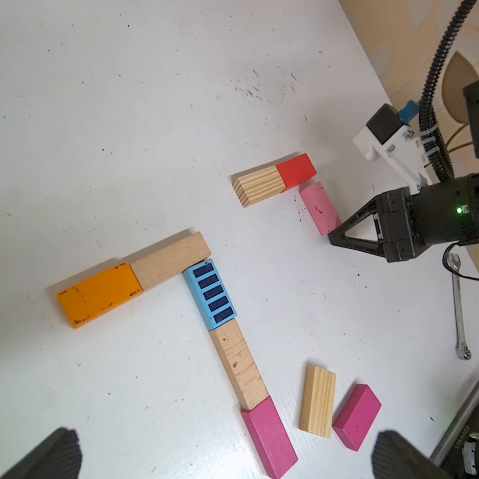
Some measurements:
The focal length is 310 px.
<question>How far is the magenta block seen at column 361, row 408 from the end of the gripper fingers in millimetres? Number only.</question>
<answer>282</answer>
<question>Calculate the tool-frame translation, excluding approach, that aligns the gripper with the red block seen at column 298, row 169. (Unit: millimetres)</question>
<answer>86 to the right, 23 up</answer>
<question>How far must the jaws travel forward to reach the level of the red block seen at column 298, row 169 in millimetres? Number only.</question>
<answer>330</answer>
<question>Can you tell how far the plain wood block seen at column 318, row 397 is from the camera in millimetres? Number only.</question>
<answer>311</answer>
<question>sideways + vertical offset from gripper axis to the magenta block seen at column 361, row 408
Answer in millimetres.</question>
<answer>142 to the right, 180 down</answer>
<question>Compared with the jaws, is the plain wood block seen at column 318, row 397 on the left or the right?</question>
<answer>right</answer>
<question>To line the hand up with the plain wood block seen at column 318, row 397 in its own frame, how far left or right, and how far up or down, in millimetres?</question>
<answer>92 to the right, 159 down</answer>
